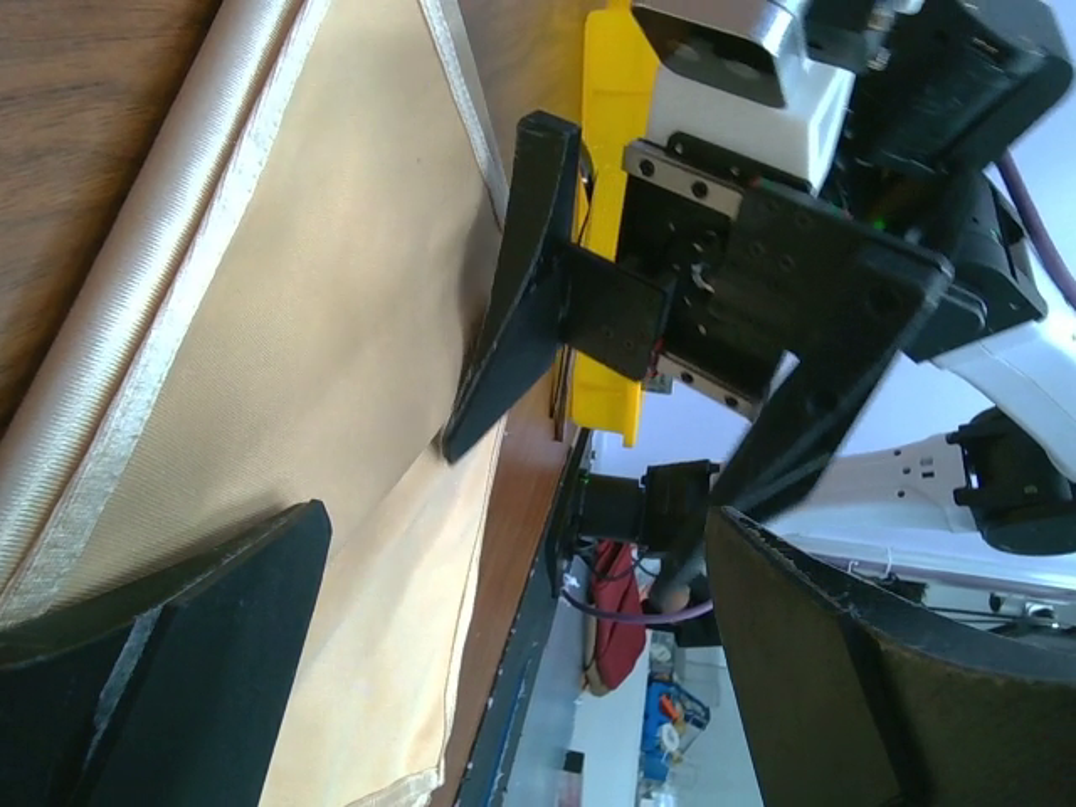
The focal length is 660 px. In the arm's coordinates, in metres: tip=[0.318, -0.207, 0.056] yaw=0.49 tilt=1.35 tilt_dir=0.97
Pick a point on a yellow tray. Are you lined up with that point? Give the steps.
Yellow tray: at (617, 58)
Spot straight below the gripper: (308, 489)
Gap right in the image ≈ 0.399 m
Gap up in the image ≈ 0.141 m
Image right, in the arm's axes = (cos(yaw), sin(yaw)) = (cos(0.49), sin(0.49)) = (0.882, 0.471)
Image up, in the arm's axes = (-sin(yaw), cos(yaw)) = (-0.471, 0.882)
Move = gap right · image right + gap up · image up = 0.399 · (0.882, 0.471) + 0.141 · (-0.471, 0.882) = (0.286, 0.312) m
New position = tip + move = (0.318, -0.207) + (0.286, 0.312) = (0.604, 0.105) m
Length of the move = √(0.286² + 0.312²) = 0.423 m
Lined up (within 0.02 m)? 0.423 ≥ 0.02, so no
